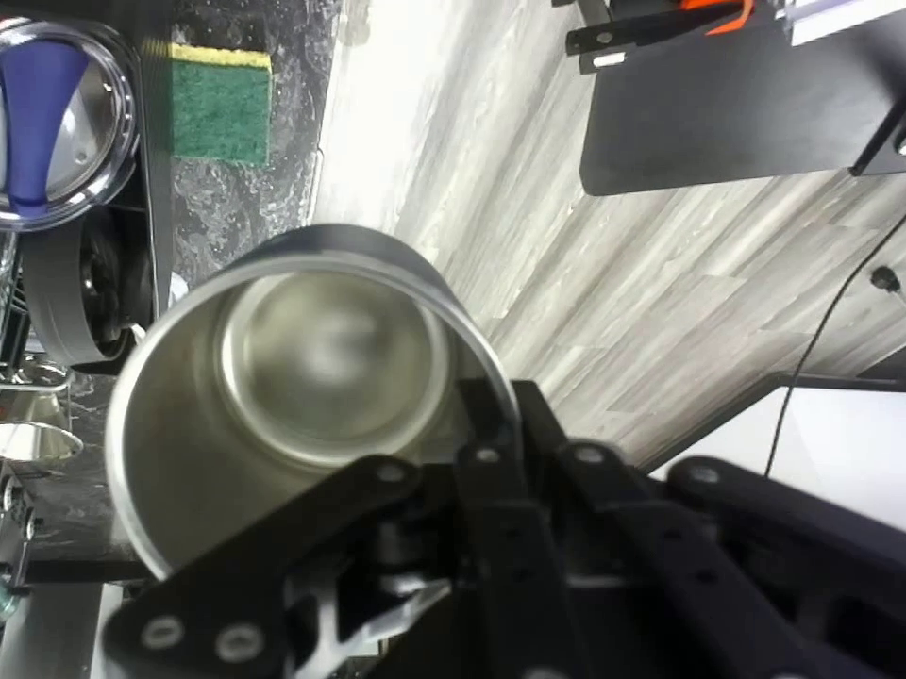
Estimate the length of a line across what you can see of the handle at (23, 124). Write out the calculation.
Real size ≈ 5.8 cm
Edges: (5, 189), (47, 42)
Apparent size = √((47 - 5)² + (189 - 42)²) = 153 px
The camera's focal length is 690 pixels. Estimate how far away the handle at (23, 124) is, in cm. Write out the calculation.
Distance = focal length × real size / apparent size = 690 × 5.8 / 153 = 26.2 cm
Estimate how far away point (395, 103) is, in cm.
153.4
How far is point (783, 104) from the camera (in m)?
0.515
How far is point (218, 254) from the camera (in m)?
0.603
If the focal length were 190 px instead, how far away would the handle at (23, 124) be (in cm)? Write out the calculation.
Distance = focal length × real size / apparent size = 190 × 5.8 / 153 = 7.2 cm
